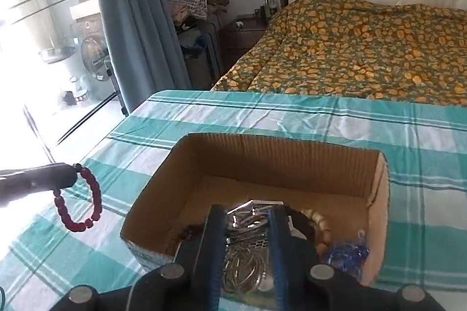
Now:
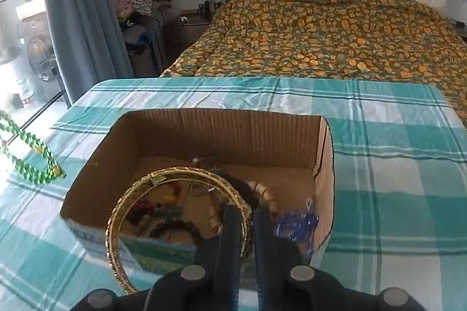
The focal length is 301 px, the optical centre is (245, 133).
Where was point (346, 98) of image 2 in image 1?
[403, 122]
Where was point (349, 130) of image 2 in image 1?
[404, 158]
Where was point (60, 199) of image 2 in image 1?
[117, 212]
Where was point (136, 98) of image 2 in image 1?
[195, 112]
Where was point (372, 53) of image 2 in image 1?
[427, 65]
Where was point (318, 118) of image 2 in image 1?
[376, 152]
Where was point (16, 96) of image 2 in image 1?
[69, 94]
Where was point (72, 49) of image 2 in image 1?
[127, 52]
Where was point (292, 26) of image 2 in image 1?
[348, 35]
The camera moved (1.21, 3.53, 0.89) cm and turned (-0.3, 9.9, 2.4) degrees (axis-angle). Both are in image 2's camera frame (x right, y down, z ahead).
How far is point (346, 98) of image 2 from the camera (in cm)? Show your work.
Same point in image 1: (403, 122)
Lens distortion: too large to triangulate
Depth ≈ 57.9 cm
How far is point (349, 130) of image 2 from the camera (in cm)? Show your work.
Same point in image 1: (404, 158)
Lens distortion: too large to triangulate
Depth ≈ 49.0 cm
